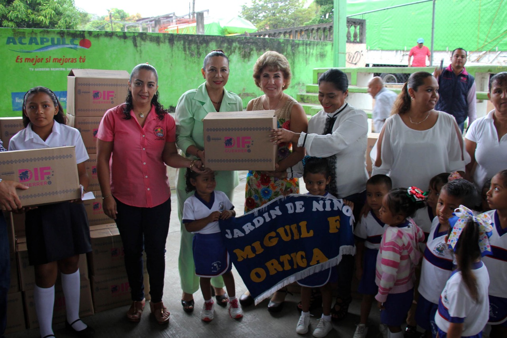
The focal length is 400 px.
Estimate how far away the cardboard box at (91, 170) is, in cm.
315.8
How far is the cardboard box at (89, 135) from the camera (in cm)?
306.8
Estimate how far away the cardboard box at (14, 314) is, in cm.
267.2
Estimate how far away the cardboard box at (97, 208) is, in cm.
317.8
